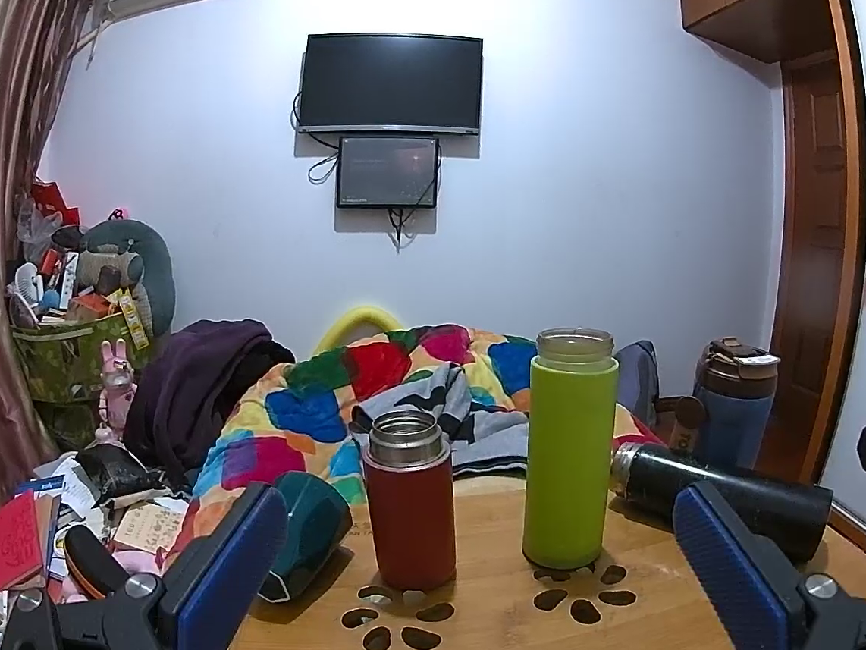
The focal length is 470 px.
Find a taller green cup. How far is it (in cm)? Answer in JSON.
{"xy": [572, 416], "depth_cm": 30.7}
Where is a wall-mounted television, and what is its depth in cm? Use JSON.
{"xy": [420, 84], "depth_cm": 166.6}
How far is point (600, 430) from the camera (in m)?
0.313
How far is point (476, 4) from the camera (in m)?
1.647
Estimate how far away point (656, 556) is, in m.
0.343
